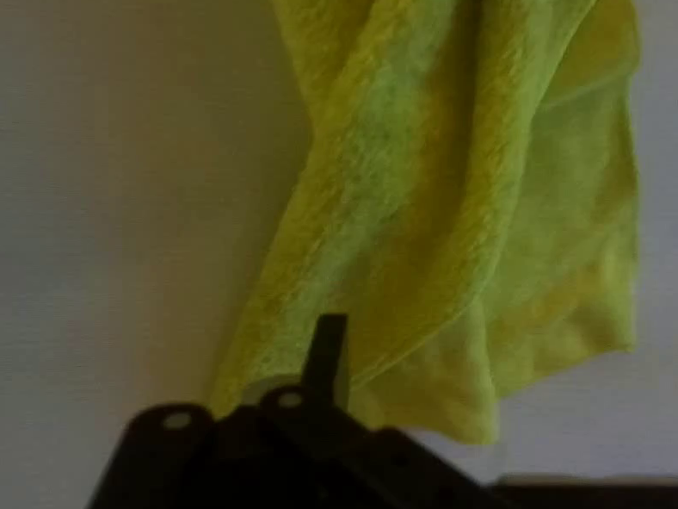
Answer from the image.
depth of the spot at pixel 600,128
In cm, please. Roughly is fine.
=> ~23 cm
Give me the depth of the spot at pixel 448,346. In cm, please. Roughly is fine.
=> ~27 cm
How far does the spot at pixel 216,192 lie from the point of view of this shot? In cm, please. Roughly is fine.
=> ~21 cm
